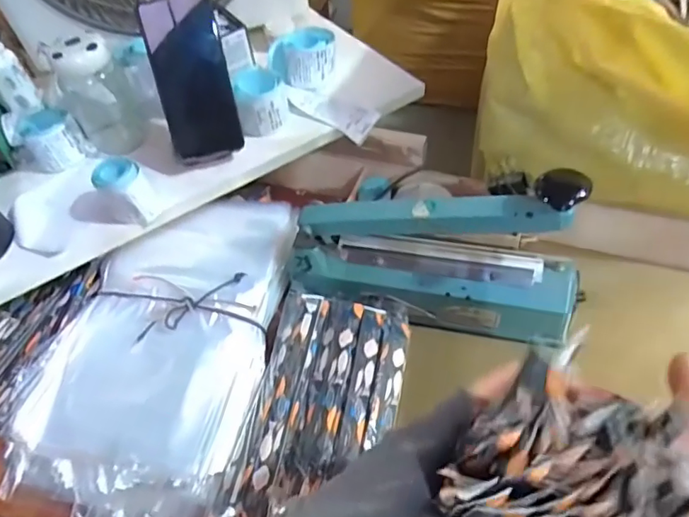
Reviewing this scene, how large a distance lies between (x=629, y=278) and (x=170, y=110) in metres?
0.57

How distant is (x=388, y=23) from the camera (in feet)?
4.59

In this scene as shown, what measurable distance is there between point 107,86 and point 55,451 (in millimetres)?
430

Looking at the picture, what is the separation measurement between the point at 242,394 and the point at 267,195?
0.31m

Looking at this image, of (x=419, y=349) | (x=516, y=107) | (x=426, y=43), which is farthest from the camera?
(x=426, y=43)

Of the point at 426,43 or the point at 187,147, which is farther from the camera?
the point at 426,43

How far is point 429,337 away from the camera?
0.65 m

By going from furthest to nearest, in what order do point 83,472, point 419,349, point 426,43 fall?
point 426,43 > point 419,349 > point 83,472

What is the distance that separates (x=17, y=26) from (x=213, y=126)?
12.61 inches

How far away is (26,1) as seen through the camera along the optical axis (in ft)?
2.12

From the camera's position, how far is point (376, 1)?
4.509 ft

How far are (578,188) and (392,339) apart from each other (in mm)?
228

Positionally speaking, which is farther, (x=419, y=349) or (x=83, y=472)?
(x=419, y=349)

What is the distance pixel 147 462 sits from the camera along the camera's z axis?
0.47m

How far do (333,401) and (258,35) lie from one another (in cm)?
55.5

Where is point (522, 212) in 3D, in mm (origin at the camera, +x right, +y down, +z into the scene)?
(159, -41, 461)

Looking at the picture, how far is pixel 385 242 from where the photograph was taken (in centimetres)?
56.4

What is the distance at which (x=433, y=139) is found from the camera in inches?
61.79

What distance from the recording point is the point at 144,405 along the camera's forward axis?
494 millimetres

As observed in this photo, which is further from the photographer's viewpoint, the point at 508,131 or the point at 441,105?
the point at 441,105

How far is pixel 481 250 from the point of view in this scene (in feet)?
1.74

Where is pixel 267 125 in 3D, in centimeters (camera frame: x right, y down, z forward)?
(-9.2, -16.0, 61.8)

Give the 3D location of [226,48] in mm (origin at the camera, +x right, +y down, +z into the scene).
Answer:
(-142, -252, 620)
